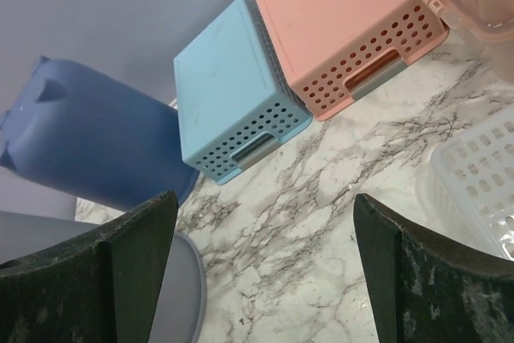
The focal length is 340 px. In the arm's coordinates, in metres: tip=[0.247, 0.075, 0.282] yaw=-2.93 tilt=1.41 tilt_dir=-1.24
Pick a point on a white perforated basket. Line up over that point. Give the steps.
White perforated basket: at (489, 173)
Spot straight below the gripper: (437, 278)
Gap right in the image ≈ 0.079 m
Gap up in the image ≈ 0.054 m
Image right, in the arm's axes = (cos(yaw), sin(yaw)) = (cos(-2.93), sin(-2.93)) = (-0.978, -0.210)
Image up, in the arm's axes = (-sin(yaw), cos(yaw)) = (0.210, -0.978)
Move = gap right × image right + gap up × image up = 0.079 × (-0.978, -0.210) + 0.054 × (0.210, -0.978) = (-0.066, -0.069) m
Goal = tip + move = (0.247, 0.075) + (-0.066, -0.069) = (0.181, 0.006) m
Length of the move = √((-0.066)² + (-0.069)²) = 0.095 m
Already lined up (within 0.02 m)? 0.095 ≥ 0.02, so no
